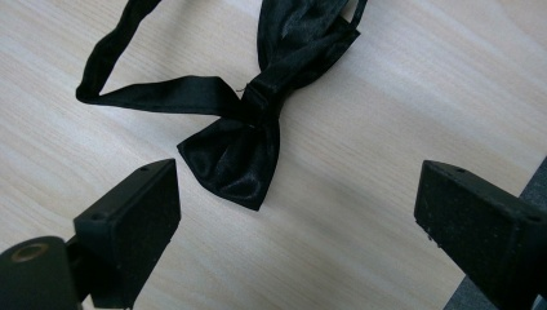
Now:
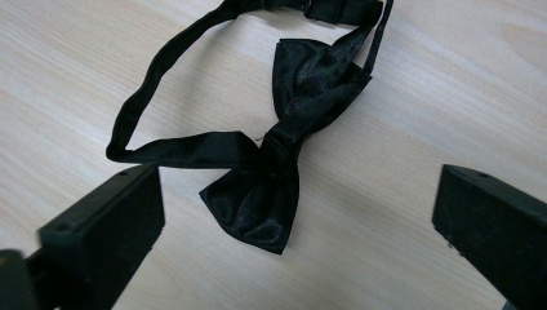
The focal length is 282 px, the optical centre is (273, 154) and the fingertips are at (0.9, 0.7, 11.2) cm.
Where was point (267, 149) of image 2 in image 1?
[248, 100]
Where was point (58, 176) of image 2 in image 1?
[29, 125]
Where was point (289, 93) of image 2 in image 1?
[274, 45]
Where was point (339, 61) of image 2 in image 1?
[327, 13]
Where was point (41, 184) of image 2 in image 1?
[11, 133]
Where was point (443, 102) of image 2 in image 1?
[430, 65]
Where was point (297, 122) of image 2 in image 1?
[279, 72]
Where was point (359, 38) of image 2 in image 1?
out of view
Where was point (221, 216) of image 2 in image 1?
[198, 170]
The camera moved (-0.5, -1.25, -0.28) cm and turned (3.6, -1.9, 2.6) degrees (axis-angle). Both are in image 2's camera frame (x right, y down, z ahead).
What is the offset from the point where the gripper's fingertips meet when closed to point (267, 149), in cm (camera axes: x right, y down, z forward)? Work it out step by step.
In image 1: (248, 100)
Lens distortion: small
Without the rotation = (248, 100) rotated by (-3.6, 1.9, -2.6) degrees = (256, 119)
Parallax in y = 119 − 149 = -30 px
Pixels from centre = 119 − 154 = -35 px
Depth = (focal length × move down − pixels from centre × move ahead) / parallax = (282 × (-1.25) − (-35) × (-0.28)) / (-30) = (-352.5 − 9.8) / (-30) = -362.3 / (-30) = 12.1 cm
Right of the camera = (x − centre x) × depth / focal length = (267 − 273) × 12.1 / 282 = -0.3 cm
Down from the camera = (y − centre y) × depth / focal length = (149 − 154) × 12.1 / 282 = -0.2 cm
Offset = (right, down, depth) − fingertips = (-0.3, -0.2, 12.1) − (0.9, 0.7, 11.2) = (-1.2, -0.9, 0.9) cm
Would the fingertips close on that exact spot? maybe
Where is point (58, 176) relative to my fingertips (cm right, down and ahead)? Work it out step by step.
In image 1: (29, 125)
Lens distortion: small
Without the rotation = (29, 125) rotated by (-3.6, 1.9, -2.6) degrees = (45, 154)
Parallax in y = 154 − 176 = -22 px
Pixels from centre = 154 − 154 = 0 px
Depth = (focal length × move down − pixels from centre × move ahead) / parallax = (282 × (-1.25) − 0 × (-0.28)) / (-22) = (-352.5 − 0) / (-22) = -352.5 / (-22) = 16.0 cm
Right of the camera = (x − centre x) × depth / focal length = (58 − 273) × 16.0 / 282 = -12.2 cm
Down from the camera = (y − centre y) × depth / focal length = (176 − 154) × 16.0 / 282 = 1.2 cm
Offset = (right, down, depth) − fingertips = (-12.2, 1.2, 16.0) − (0.9, 0.7, 11.2) = (-13.1, 0.5, 4.8) cm
Would the fingertips close on that exact spot? no
